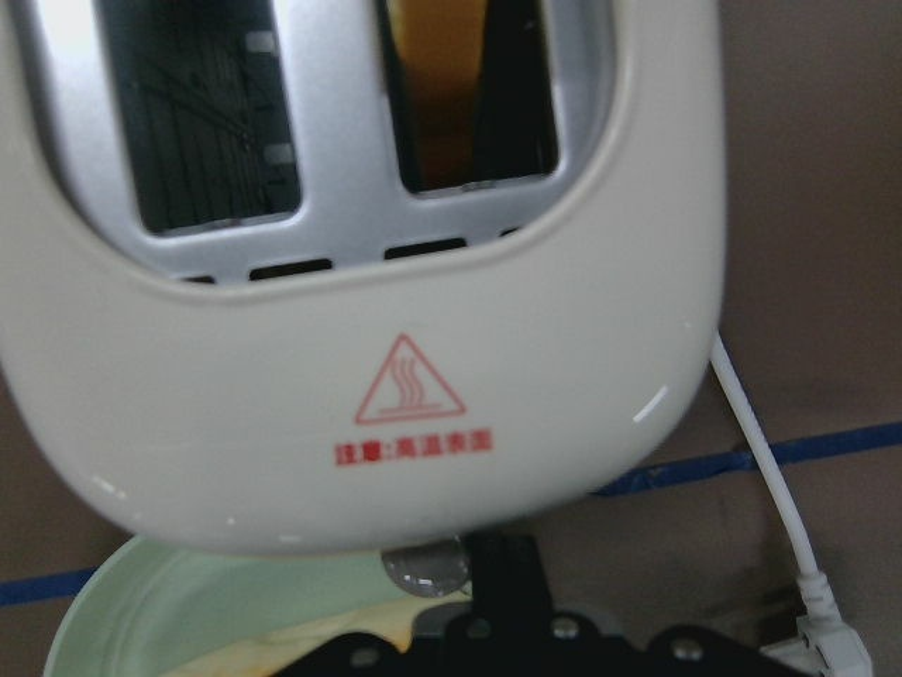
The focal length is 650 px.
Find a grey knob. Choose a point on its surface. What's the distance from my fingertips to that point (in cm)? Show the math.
Where the fingertips would meet: pixel (503, 579), depth ≈ 16.0 cm
Grey knob: pixel (424, 571), depth ≈ 12.7 cm
Forward = object depth - fingertip depth = 12.7 - 16.0 = -3.3 cm
Right of the fingertips ≈ -1.8 cm
Down from the fingertips ≈ -1.4 cm
Distance = sqrt(forward^2 + right^2 + down^2) = sqrt((-3.3)^2 + (-1.8)^2 + (-1.4)^2) = 4.0 cm
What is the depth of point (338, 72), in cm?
10.5
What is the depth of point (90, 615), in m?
0.25
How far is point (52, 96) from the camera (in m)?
0.10
